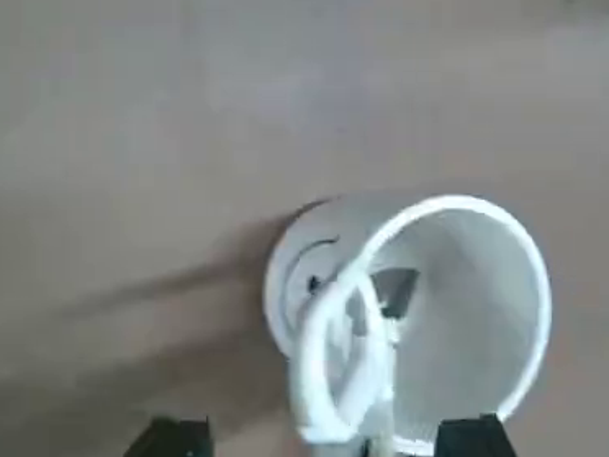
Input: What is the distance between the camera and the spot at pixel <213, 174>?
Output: 27.6 cm
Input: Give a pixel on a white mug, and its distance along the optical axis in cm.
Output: <470, 312>, 27.0 cm
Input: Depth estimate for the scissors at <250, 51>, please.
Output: I don't see the scissors anywhere in the frame.
